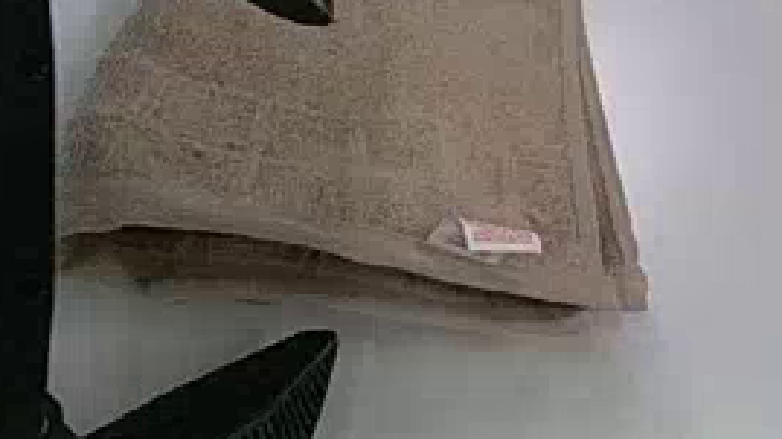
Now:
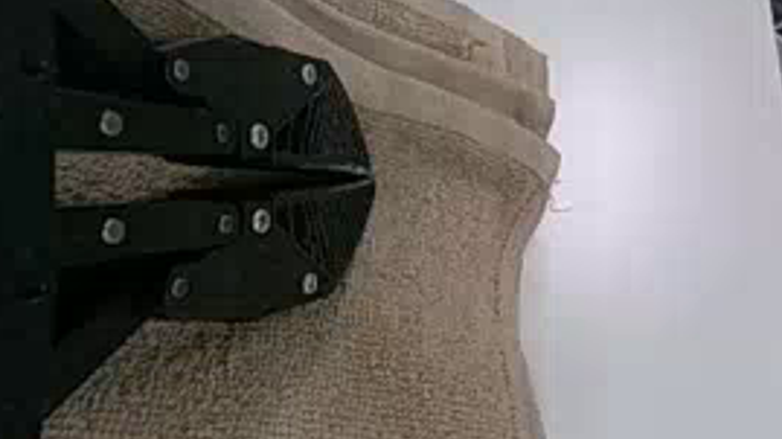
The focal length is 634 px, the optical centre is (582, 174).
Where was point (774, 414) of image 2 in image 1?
out of view
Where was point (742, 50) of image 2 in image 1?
out of view
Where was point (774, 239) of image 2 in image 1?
out of view
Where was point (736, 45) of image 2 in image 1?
out of view
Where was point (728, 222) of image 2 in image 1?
out of view
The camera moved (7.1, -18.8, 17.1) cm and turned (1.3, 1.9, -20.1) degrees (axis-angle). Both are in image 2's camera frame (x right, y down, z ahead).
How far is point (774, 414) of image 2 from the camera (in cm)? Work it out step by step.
Same point in image 1: out of view, so can't triangulate
Depth ≈ 31.3 cm
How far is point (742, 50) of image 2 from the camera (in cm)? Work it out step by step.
Same point in image 1: out of view, so can't triangulate
Depth ≈ 44.0 cm
